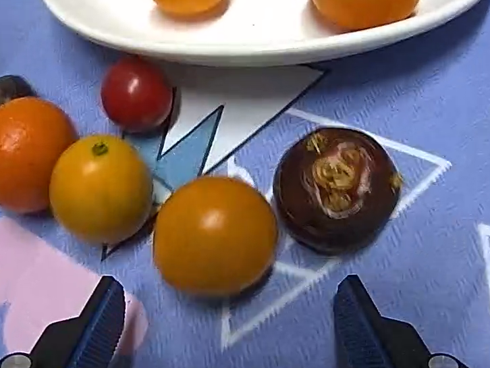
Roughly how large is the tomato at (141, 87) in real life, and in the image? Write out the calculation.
True size: about 2.6 cm
Endpoints: (116, 123), (156, 68)
Size in pixels = sqrt((156 - 116)^2 + (123 - 68)^2) = 68 px
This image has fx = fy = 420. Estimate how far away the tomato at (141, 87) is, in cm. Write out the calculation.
Depth = focal length * true size / size in pixels = 420 * 2.6 / 68 = 16.1 cm
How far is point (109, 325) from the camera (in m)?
0.104
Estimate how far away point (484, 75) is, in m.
0.149
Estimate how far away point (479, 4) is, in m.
0.164
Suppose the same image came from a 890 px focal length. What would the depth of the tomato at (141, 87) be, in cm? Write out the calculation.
Depth = focal length * true size / size in pixels = 890 * 2.6 / 68 = 34.0 cm
